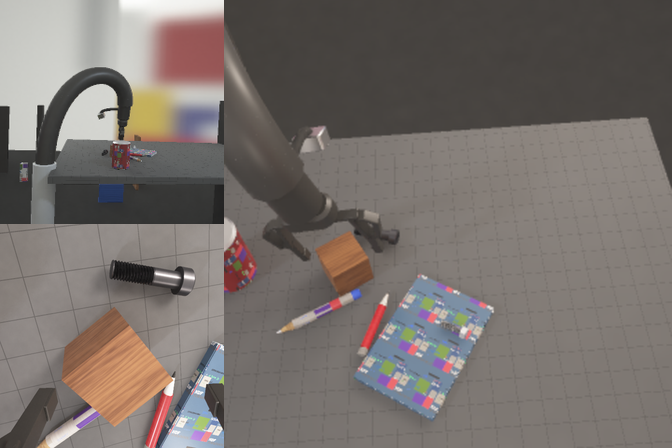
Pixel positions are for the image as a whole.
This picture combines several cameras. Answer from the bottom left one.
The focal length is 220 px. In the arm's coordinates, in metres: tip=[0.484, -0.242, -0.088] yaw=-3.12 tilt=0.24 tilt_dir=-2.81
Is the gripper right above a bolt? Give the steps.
Bolt: pixel (155, 276)
Going straight down, the gripper lands at: (127, 385)
Error right in the image: about 0.035 m
Error up in the image: about 0.074 m
Image right, in the arm's axes = (cos(yaw), sin(yaw)) = (cos(-3.12), sin(-3.12)) = (-1.000, -0.022)
Image up, in the arm's axes = (-sin(yaw), cos(yaw)) = (0.022, -1.000)
Move = error right * image right + error up * image up = 0.035 * (-1.000, -0.022) + 0.074 * (0.022, -1.000) = (-0.033, -0.075) m
Goal = tip + move = (0.484, -0.242) + (-0.033, -0.075) = (0.451, -0.317) m
Length of the move = sqrt((-0.033)^2 + (-0.075)^2) = 0.082 m
Lined up (within 0.02 m)? 0.082 >= 0.02, so no
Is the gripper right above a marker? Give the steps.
Marker: pixel (69, 428)
Going straight down, the gripper lands at: (127, 385)
Error right in the image: about -0.051 m
Error up in the image: about -0.070 m
Image right, in the arm's axes = (cos(yaw), sin(yaw)) = (cos(-3.12), sin(-3.12)) = (-1.000, -0.022)
Image up, in the arm's axes = (-sin(yaw), cos(yaw)) = (0.022, -1.000)
Move = error right * image right + error up * image up = -0.051 * (-1.000, -0.022) + (-0.070) * (0.022, -1.000) = (0.049, 0.071) m
Goal = tip + move = (0.484, -0.242) + (0.049, 0.071) = (0.533, -0.171) m
Length of the move = sqrt(0.049^2 + 0.071^2) = 0.086 m
Lined up (within 0.02 m)? 0.086 >= 0.02, so no
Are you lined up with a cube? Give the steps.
Cube: pixel (112, 368)
Going straight down, the gripper lands at: (127, 385)
Error right in the image: about -0.011 m
Error up in the image: about 0.016 m
Image right, in the arm's axes = (cos(yaw), sin(yaw)) = (cos(-3.12), sin(-3.12)) = (-1.000, -0.022)
Image up, in the arm's axes = (-sin(yaw), cos(yaw)) = (0.022, -1.000)
Move = error right * image right + error up * image up = -0.011 * (-1.000, -0.022) + 0.016 * (0.022, -1.000) = (0.011, -0.016) m
Goal = tip + move = (0.484, -0.242) + (0.011, -0.016) = (0.495, -0.258) m
Length of the move = sqrt(0.011^2 + (-0.016)^2) = 0.019 m
Lined up (within 0.02 m)? 0.019 < 0.02, so yes
